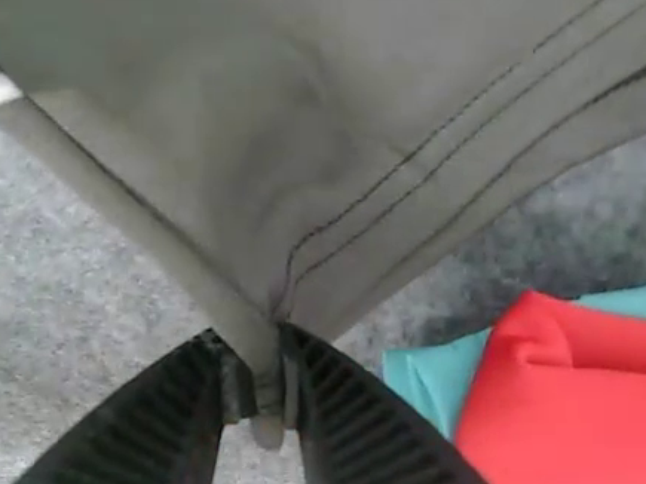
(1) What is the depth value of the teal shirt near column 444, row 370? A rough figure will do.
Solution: I'd estimate 16 cm.
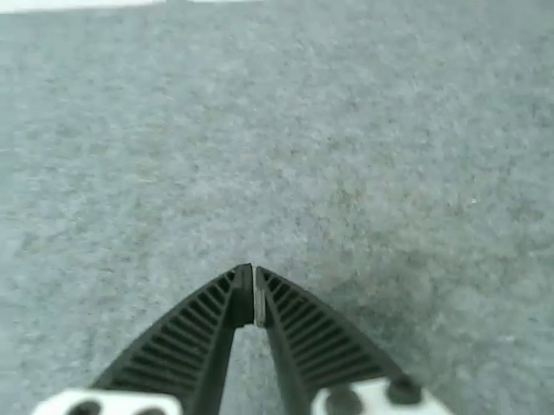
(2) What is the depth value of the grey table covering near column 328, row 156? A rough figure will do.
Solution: I'd estimate 28 cm.
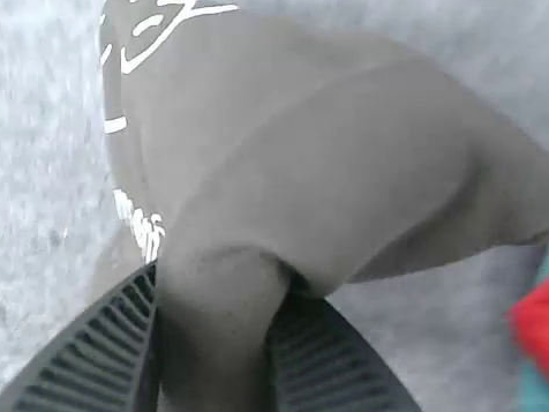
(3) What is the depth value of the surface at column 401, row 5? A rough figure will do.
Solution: I'd estimate 25 cm.
